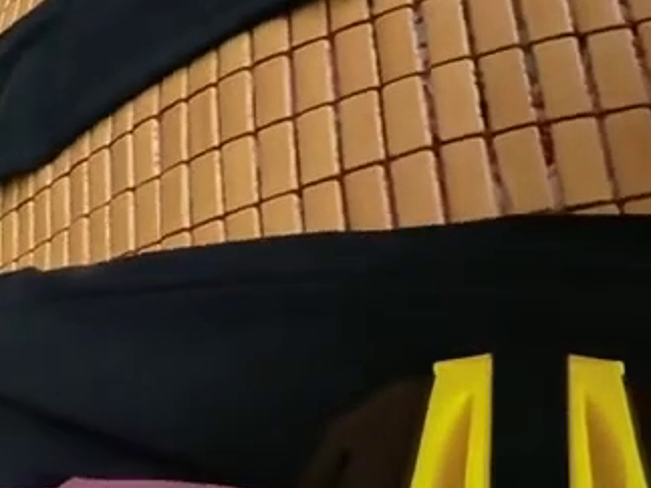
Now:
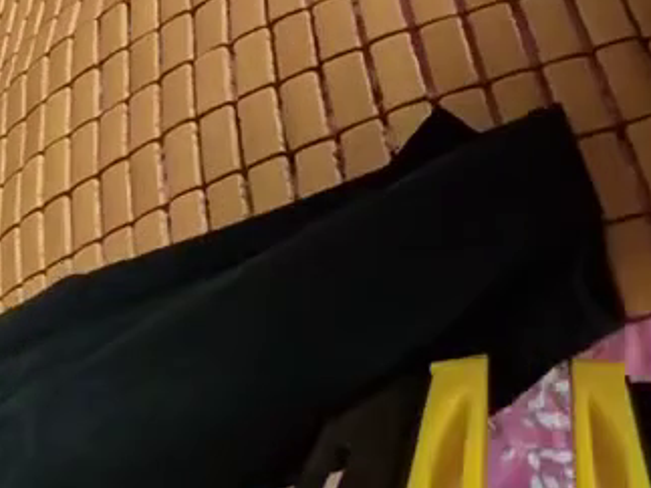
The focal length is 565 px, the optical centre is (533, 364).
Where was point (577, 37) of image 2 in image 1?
out of view
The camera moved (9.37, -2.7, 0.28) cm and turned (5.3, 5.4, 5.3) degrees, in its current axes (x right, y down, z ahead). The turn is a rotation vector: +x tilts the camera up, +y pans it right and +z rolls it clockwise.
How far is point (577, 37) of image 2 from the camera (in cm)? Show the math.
In image 1: out of view, so can't triangulate
Depth ≈ 21.8 cm
